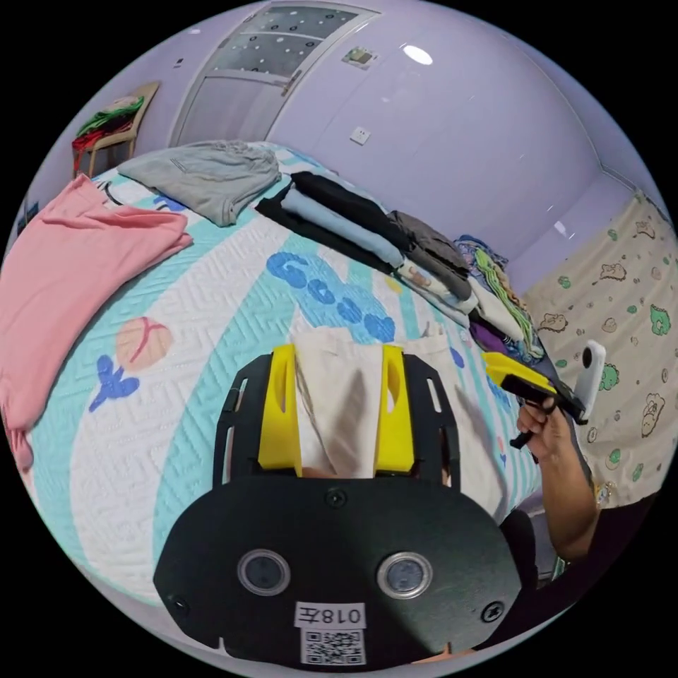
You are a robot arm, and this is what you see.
From where the picture was taken, the spot at (342, 239) is about 440 mm away.
Of the two, the spot at (301, 179) and the spot at (407, 205), the farther is the spot at (407, 205).
The spot at (191, 332) is at a depth of 165 mm.
From where the picture was taken, the spot at (444, 223) is about 1220 mm away.
From the viewpoint of this photo, the spot at (387, 199) is 1145 mm away.
By my estimate, the spot at (265, 223) is 348 mm from the camera.
In the real scene, the spot at (407, 205) and the spot at (191, 332) are separated by 1526 mm, point to point.
